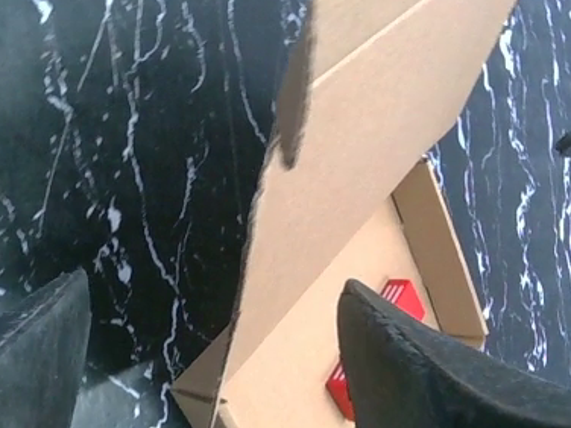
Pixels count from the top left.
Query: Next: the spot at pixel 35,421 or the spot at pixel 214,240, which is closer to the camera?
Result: The spot at pixel 35,421 is nearer the lens.
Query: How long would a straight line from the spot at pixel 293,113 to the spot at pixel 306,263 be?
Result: Just about 10.9 cm.
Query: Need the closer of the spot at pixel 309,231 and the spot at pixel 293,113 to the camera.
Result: Looks like the spot at pixel 293,113.
